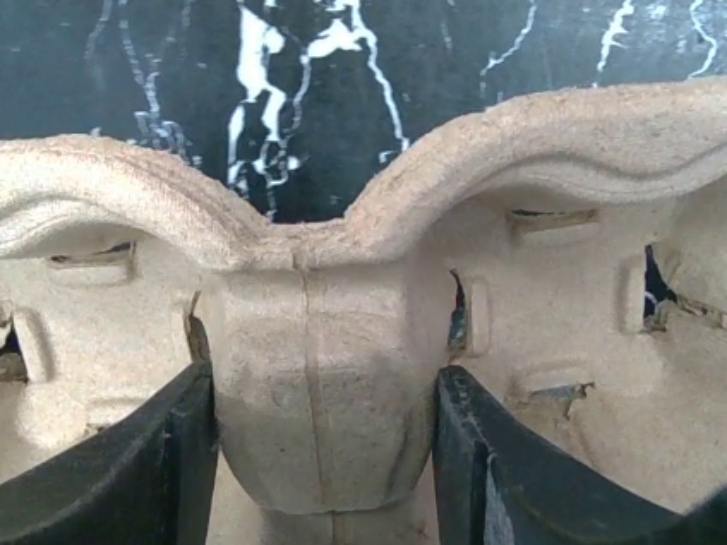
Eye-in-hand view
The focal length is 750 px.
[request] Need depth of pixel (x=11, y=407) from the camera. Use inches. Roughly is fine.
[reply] 7 inches
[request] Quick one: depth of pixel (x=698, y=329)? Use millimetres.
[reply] 153 millimetres
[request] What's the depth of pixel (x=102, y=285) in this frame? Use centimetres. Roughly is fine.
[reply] 16 centimetres
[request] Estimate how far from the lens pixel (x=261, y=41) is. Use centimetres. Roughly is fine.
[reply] 27 centimetres
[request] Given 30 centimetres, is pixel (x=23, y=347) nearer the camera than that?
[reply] Yes
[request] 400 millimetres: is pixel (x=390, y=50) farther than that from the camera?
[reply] No
